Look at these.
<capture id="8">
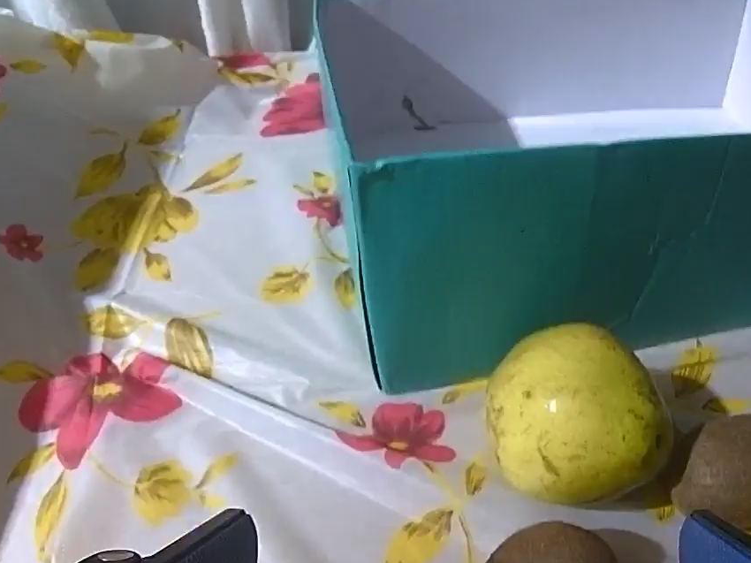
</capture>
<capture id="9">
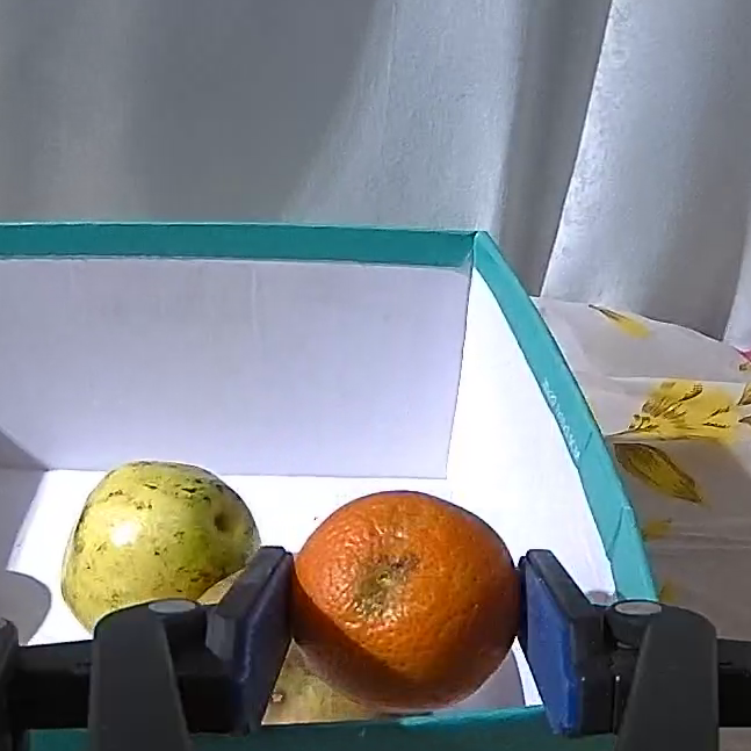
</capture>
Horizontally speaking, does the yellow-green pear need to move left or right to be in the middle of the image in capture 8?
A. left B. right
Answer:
A. left
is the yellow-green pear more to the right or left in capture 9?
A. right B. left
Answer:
B. left
